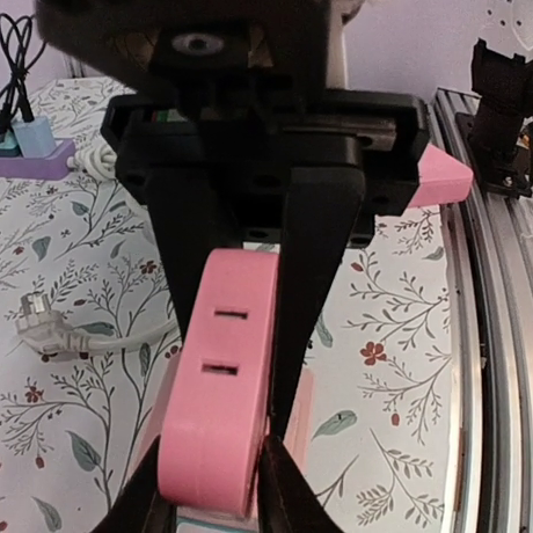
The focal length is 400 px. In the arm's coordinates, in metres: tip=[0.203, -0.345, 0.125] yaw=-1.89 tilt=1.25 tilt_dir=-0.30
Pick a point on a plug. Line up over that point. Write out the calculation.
Plug: pixel (38, 326)
Spot straight below the gripper: (232, 519)
Offset right in the picture ~ -0.127 m
Offset up in the picture ~ 0.113 m
Picture right, in the arm's axes = (cos(yaw), sin(yaw)) = (cos(-1.89), sin(-1.89)) = (-0.314, -0.949)
Picture up, in the arm's axes = (-sin(yaw), cos(yaw)) = (0.949, -0.314)
Move = offset right * picture right + offset up * picture up = -0.127 * (-0.314, -0.949) + 0.113 * (0.949, -0.314) = (0.147, 0.085) m
Target = tip + move = (0.203, -0.345) + (0.147, 0.085) = (0.350, -0.260) m
Length of the move = sqrt(0.147**2 + 0.085**2) = 0.170 m
Lined up before moving (within 0.02 m)? 0.170 >= 0.02, so no
